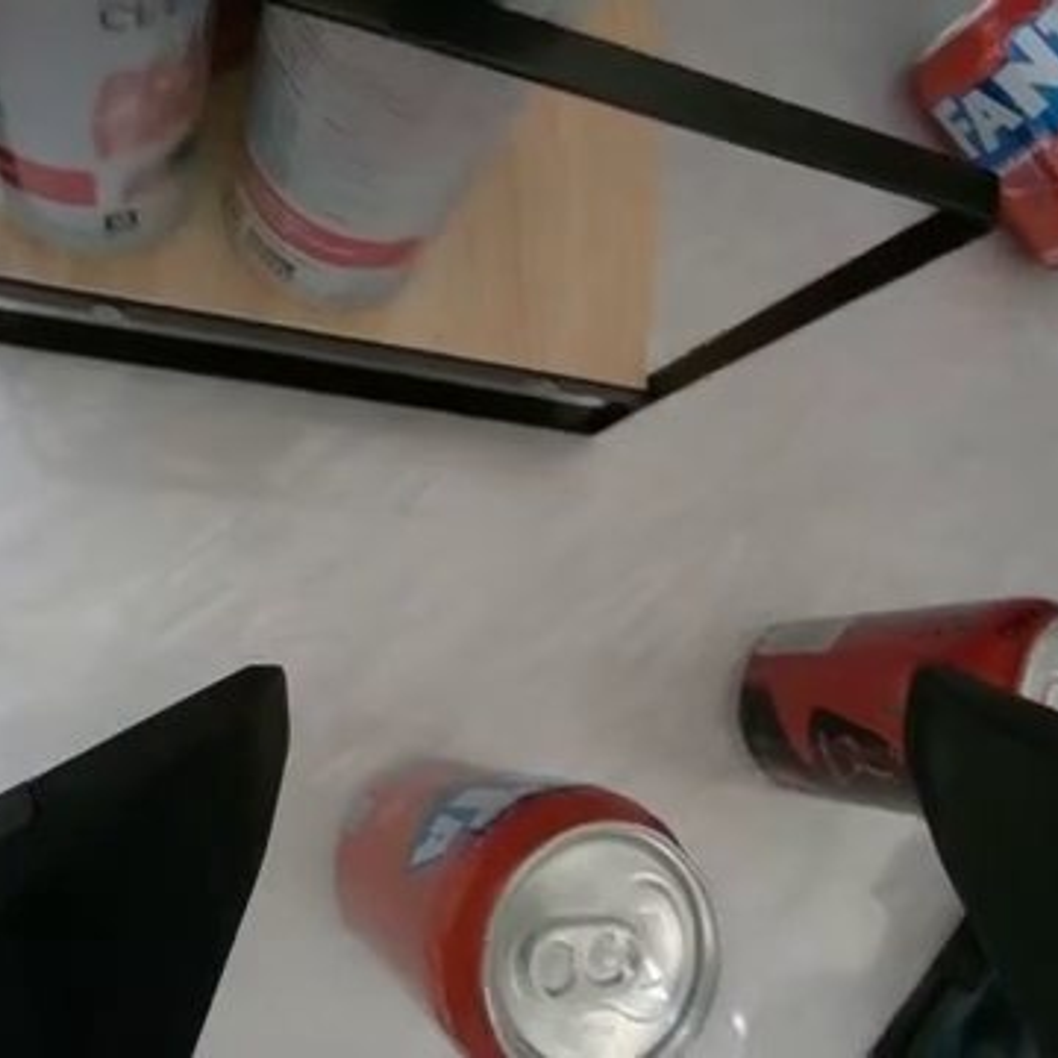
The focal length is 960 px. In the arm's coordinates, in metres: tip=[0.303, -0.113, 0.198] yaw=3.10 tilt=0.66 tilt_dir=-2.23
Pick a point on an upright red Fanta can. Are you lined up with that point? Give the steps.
Upright red Fanta can: at (553, 927)
Where the gripper would land if lowered straight down: (271, 705)
Error right in the picture ≈ 0.034 m
Error up in the picture ≈ -0.043 m
Picture right, in the arm's axes = (cos(yaw), sin(yaw)) = (cos(3.10), sin(3.10)) = (-0.999, 0.042)
Picture up, in the arm's axes = (-sin(yaw), cos(yaw)) = (-0.042, -0.999)
Move = error right * picture right + error up * picture up = 0.034 * (-0.999, 0.042) + (-0.043) * (-0.042, -0.999) = (-0.032, 0.044) m
Target = tip + move = (0.303, -0.113) + (-0.032, 0.044) = (0.271, -0.069) m
Length of the move = sqrt((-0.032)^2 + 0.044^2) = 0.054 m
Lined up (within 0.02 m)? 0.054 >= 0.02, so no
